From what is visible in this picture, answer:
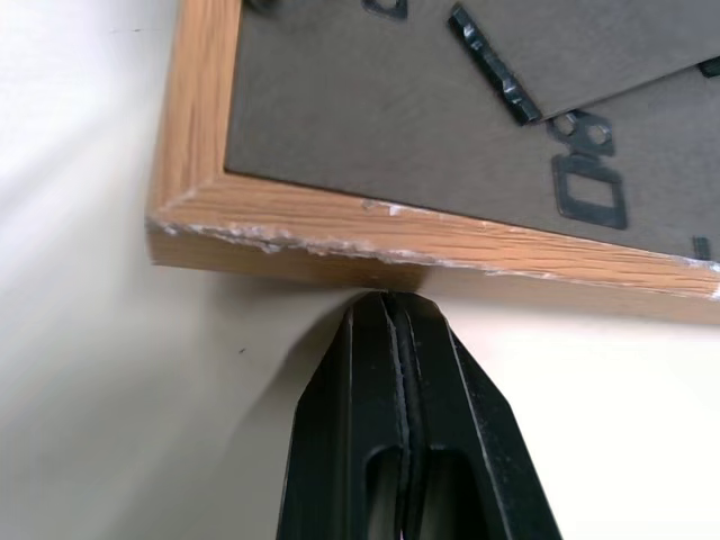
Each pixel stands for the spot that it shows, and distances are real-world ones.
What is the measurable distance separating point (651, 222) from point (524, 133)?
35 millimetres

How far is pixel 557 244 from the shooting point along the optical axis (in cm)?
8.1

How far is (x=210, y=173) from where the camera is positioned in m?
0.06

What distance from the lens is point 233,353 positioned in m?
0.09

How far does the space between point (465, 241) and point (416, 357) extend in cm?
2.1

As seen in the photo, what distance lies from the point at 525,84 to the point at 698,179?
0.05 m

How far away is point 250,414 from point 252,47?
68mm

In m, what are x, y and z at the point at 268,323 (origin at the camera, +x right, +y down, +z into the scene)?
(-0.018, 0.011, 0.094)

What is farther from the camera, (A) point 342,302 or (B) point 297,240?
(A) point 342,302

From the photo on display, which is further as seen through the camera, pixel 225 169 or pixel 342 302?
pixel 342 302

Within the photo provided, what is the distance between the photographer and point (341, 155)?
0.227ft

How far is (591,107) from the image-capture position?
9.8cm

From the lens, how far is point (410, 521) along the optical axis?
0.06 m

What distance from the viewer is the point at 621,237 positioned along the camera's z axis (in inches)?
3.53

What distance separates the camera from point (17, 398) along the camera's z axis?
8.0 cm

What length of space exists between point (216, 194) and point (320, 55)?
3.1cm

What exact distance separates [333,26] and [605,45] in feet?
0.22

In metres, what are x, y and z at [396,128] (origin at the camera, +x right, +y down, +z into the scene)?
(0.007, -0.024, 0.076)

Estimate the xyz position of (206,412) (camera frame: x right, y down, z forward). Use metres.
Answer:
(-0.030, 0.029, 0.089)

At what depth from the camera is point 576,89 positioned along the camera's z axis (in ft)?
0.31

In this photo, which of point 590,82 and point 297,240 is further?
point 590,82
